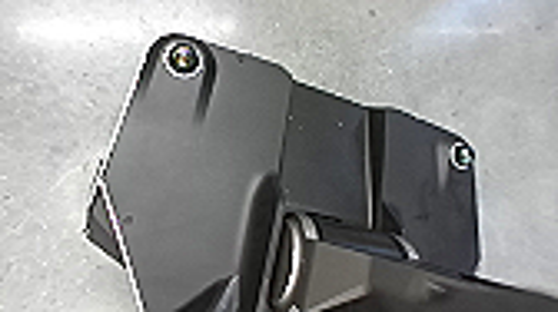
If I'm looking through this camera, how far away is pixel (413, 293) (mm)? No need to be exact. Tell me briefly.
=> Depth: 233 millimetres.
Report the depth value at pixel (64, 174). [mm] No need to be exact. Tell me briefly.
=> Somewhere near 635 millimetres.
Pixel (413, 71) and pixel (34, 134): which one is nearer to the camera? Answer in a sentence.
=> Pixel (34, 134) is nearer the lens.
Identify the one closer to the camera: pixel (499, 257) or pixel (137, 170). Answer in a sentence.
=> It looks like pixel (137, 170) is nearer.
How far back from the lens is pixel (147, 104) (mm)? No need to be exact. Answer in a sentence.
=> Its depth is about 404 millimetres.
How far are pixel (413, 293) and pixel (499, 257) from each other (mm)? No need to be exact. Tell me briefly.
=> Close to 1038 millimetres.
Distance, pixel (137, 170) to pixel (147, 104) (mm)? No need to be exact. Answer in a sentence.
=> They're about 91 millimetres apart.
